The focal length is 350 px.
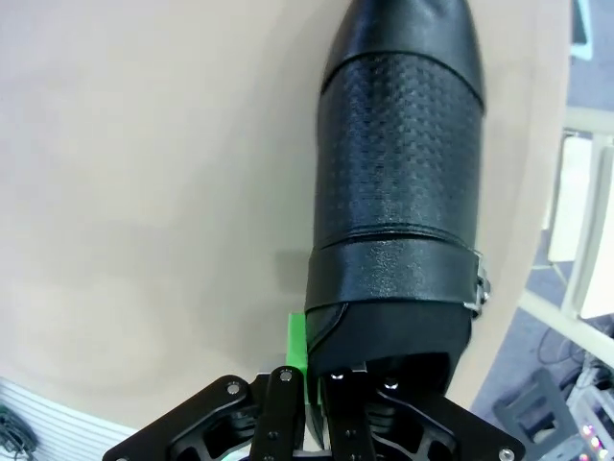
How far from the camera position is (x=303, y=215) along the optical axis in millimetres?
199

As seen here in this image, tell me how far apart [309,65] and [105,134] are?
12.8cm

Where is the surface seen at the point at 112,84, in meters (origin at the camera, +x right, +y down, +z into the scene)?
(-0.116, -0.091, 0.170)

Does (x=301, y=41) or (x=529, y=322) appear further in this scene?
(x=529, y=322)

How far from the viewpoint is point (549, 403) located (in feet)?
4.045

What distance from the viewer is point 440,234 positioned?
0.393ft

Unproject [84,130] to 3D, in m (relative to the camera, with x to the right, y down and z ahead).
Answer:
(-0.140, -0.067, 0.180)

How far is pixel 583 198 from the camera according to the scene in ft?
2.144

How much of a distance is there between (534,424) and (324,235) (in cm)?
199.5

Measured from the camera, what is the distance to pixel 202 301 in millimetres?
221

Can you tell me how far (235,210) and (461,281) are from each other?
13.1 cm

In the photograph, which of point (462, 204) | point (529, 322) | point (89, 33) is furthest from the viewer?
point (529, 322)

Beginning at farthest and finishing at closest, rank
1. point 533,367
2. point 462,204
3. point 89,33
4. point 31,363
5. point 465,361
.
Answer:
point 533,367
point 31,363
point 465,361
point 89,33
point 462,204

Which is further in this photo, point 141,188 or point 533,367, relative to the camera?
point 533,367

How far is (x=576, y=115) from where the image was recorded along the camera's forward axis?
1.480 feet

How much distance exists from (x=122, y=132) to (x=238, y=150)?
74 mm

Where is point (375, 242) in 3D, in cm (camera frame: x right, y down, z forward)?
(2.3, 0.2, 11.7)

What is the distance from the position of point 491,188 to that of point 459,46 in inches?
3.67

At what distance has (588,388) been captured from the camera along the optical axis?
1361mm

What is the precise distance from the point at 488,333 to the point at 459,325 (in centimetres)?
14.6

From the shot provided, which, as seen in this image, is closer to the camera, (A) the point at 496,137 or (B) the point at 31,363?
(A) the point at 496,137

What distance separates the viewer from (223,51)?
0.165 m

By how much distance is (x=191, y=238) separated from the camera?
20.5 centimetres
